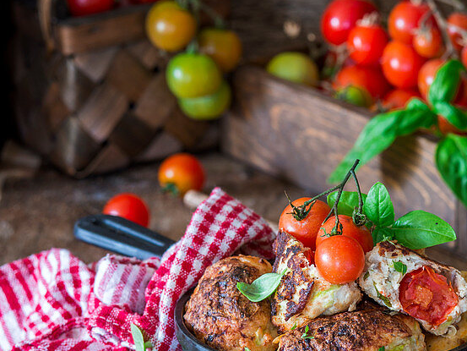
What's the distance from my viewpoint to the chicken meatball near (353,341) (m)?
0.657
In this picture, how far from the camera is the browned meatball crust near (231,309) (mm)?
683
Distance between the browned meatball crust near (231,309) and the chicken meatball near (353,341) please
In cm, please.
6.4
